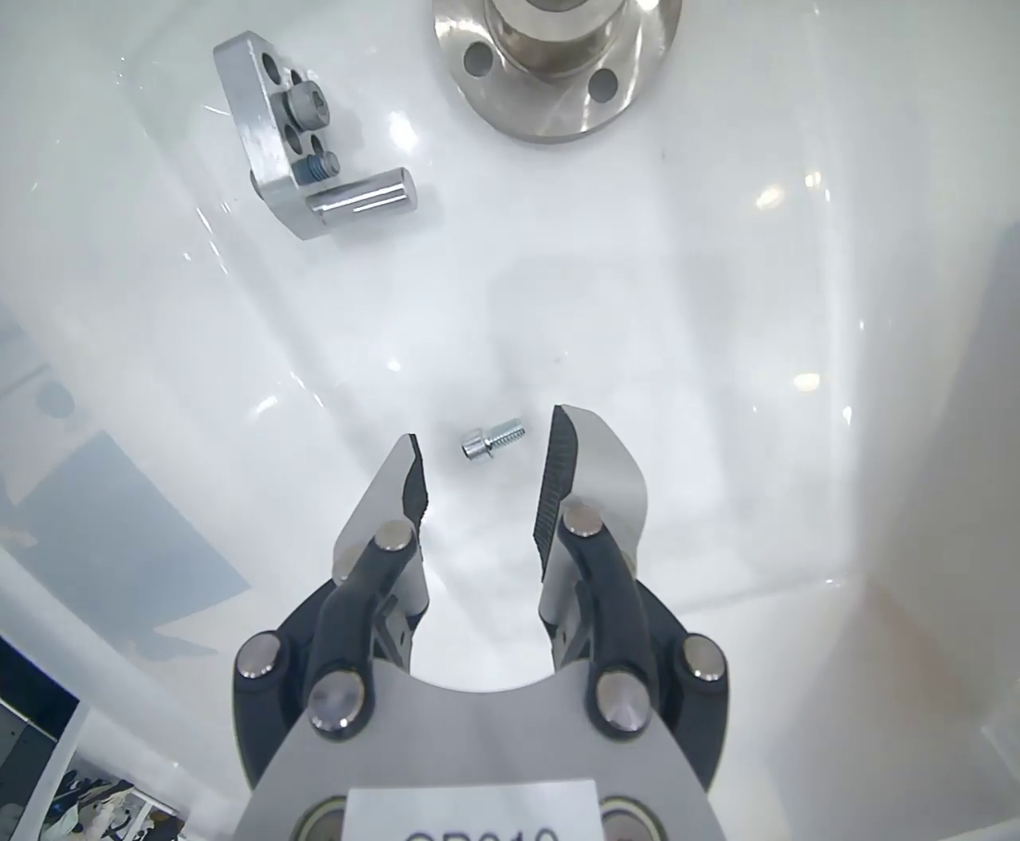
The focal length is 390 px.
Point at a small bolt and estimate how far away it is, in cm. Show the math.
Pixel: (494, 441)
Endpoints: (462, 450), (524, 430)
Apparent span = √((524 - 462)² + (450 - 430)²) = 65 px
Actual span ≈ 2.6 cm
Depth = focal length · actual span / apparent span = 390 · 2.6 / 65 = 15.6 cm
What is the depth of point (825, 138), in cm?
10.2
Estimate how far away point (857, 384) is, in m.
0.137
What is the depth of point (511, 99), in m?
0.099
